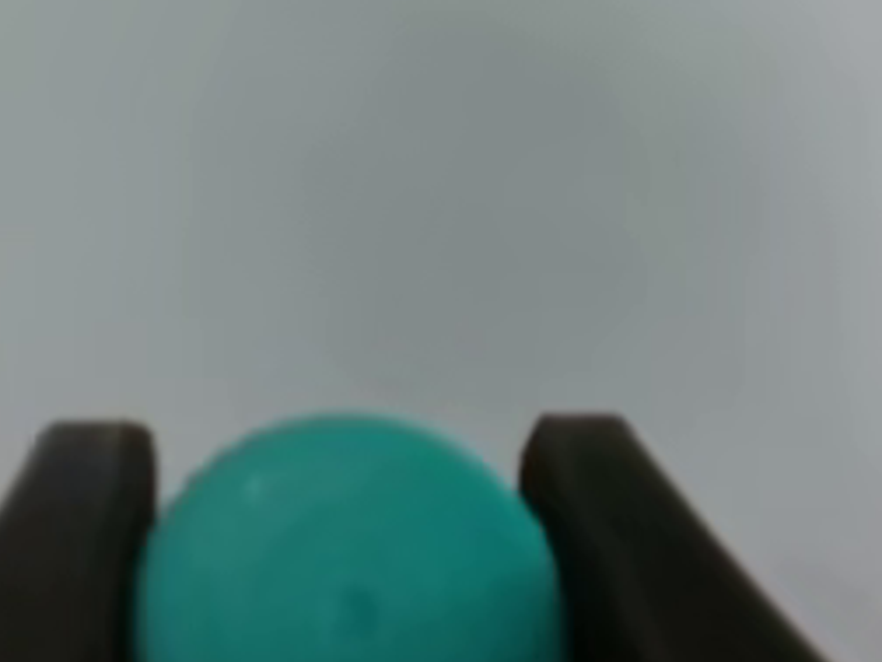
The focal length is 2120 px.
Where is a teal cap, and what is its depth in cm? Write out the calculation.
Position in the image: (348, 600)
Opposite edges: (138, 646), (561, 646)
Apparent size = 561 - 138 = 423 px
True size ≈ 2.0 cm
Distance from the camera = focal length × true size / apparent size = 2120 × 2.0 / 423 = 10.0 cm
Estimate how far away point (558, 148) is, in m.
0.48
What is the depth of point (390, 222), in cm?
45.5
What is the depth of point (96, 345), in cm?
42.0
